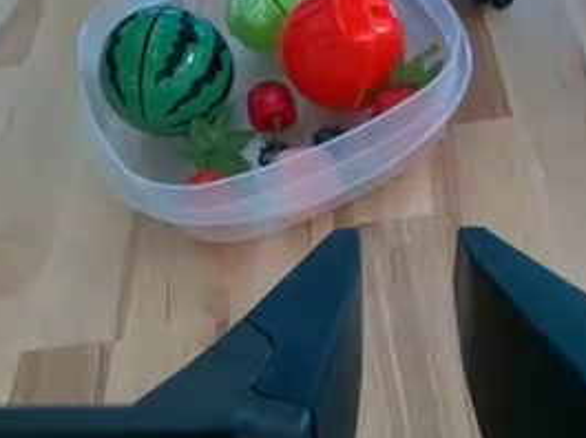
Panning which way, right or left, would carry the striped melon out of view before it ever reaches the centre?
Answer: Right.
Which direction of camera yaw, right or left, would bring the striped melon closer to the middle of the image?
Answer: Left.
